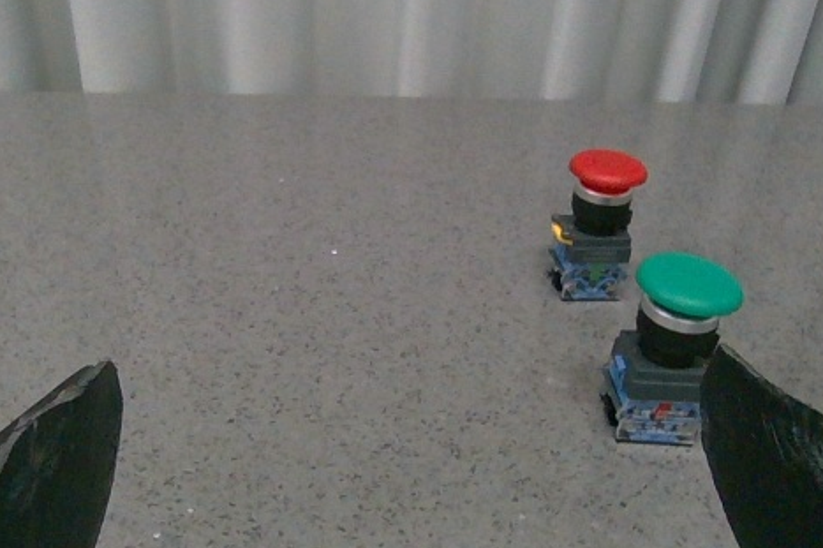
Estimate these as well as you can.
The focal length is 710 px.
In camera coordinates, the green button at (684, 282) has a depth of 26.1cm.
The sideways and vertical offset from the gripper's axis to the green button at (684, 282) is 12.1cm right and 8.0cm down.
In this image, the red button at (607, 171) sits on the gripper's right.
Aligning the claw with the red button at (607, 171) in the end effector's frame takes 12.6cm right and 8.2cm down.
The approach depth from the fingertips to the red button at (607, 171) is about 23.7cm.
